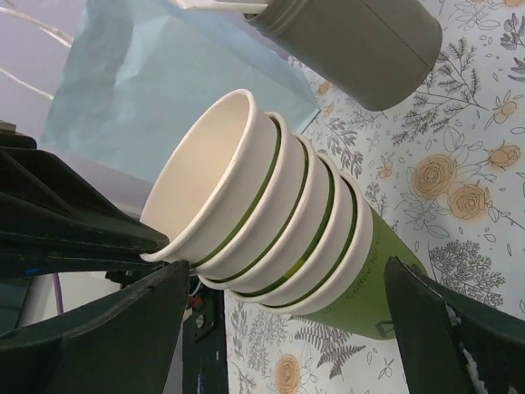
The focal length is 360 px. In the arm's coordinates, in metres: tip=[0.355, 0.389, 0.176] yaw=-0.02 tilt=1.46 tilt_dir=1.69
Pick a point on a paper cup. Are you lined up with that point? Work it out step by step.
Paper cup: pixel (222, 200)
Where the gripper would land if lowered straight down: (287, 267)
Gap right in the image ~ 0.009 m (as if seen from straight overhead; perspective puts the point's pixel left of the landing spot)
Gap up in the image ~ 0.013 m
Image right, in the arm's axes = (cos(yaw), sin(yaw)) = (cos(-0.02), sin(-0.02)) = (1.000, -0.020)
Image up, in the arm's axes = (-sin(yaw), cos(yaw)) = (0.020, 1.000)
Move = gap right * image right + gap up * image up = 0.009 * (1.000, -0.020) + 0.013 * (0.020, 1.000) = (0.009, 0.013) m
Goal = tip + move = (0.355, 0.389) + (0.009, 0.013) = (0.364, 0.402) m
Distance to move = sqrt(0.009**2 + 0.013**2) = 0.016 m
Lined up (within 0.02 m)? 0.016 < 0.02, so yes
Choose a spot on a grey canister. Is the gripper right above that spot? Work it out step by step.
Grey canister: pixel (375, 49)
Where the gripper would land if lowered straight down: (287, 267)
Gap right in the image ~ 0.009 m
Gap up in the image ~ 0.222 m
Image right, in the arm's axes = (cos(yaw), sin(yaw)) = (cos(-0.02), sin(-0.02)) = (1.000, -0.020)
Image up, in the arm's axes = (-sin(yaw), cos(yaw)) = (0.020, 1.000)
Move = gap right * image right + gap up * image up = 0.009 * (1.000, -0.020) + 0.222 * (0.020, 1.000) = (0.013, 0.222) m
Goal = tip + move = (0.355, 0.389) + (0.013, 0.222) = (0.368, 0.611) m
Distance to move = sqrt(0.013**2 + 0.222**2) = 0.222 m
Lined up (within 0.02 m)? 0.222 >= 0.02, so no
